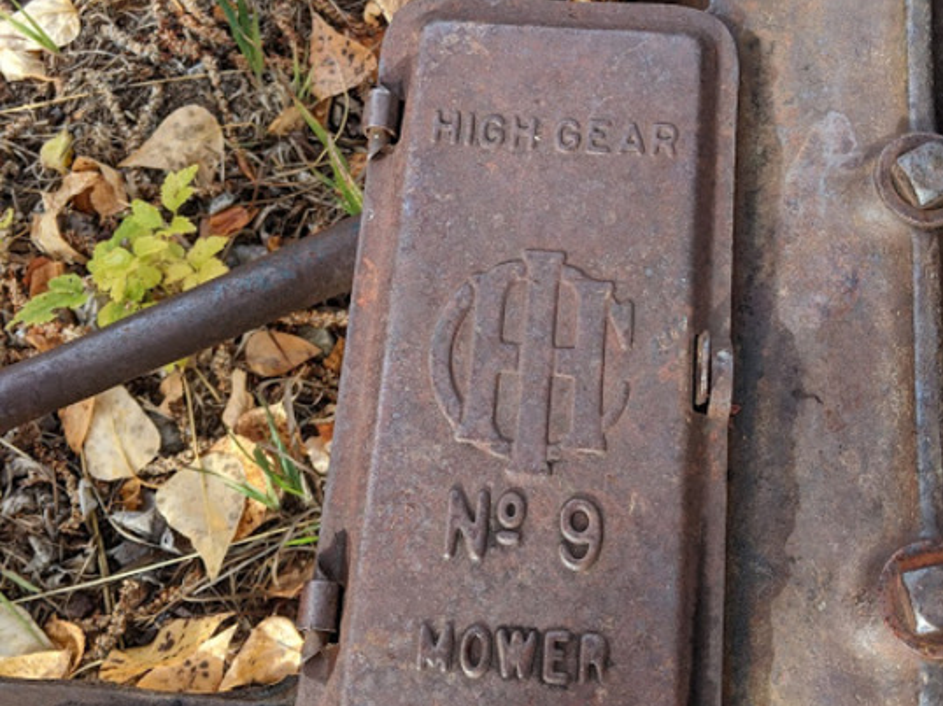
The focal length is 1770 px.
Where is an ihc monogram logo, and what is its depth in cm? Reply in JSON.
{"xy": [531, 361], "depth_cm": 53.9}
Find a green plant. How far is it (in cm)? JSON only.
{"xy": [137, 261], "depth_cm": 77.6}
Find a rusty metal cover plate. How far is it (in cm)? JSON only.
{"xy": [530, 417], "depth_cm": 53.5}
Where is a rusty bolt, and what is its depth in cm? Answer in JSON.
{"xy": [935, 600], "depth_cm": 51.4}
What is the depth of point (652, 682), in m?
0.520
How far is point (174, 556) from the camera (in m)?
0.778
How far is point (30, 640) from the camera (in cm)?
75.5
